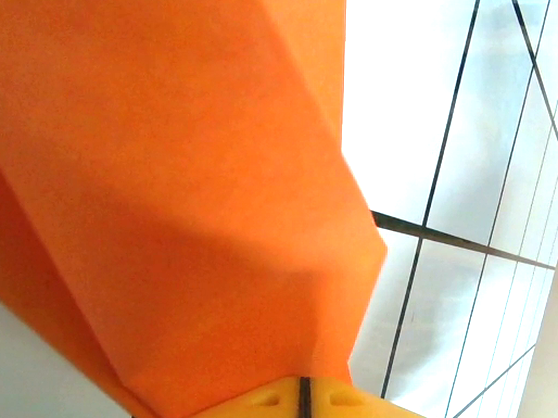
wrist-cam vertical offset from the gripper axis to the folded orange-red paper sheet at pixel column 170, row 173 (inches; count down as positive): -2.1
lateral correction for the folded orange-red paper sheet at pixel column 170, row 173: left
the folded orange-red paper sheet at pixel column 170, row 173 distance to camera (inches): 2.4
